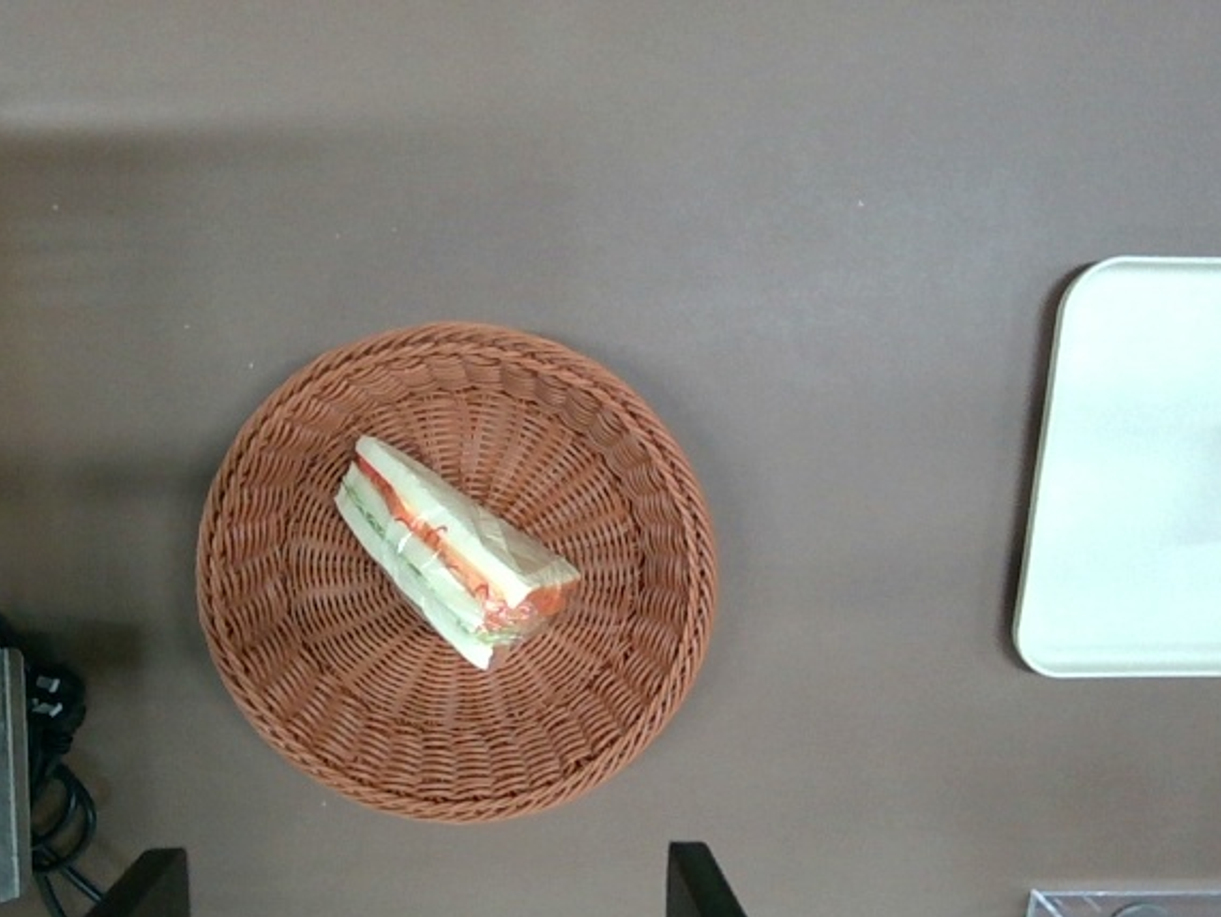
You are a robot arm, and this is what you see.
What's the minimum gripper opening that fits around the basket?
Looks like 0.290 m.
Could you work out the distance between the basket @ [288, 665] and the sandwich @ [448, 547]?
Best guess: 0.159 m.
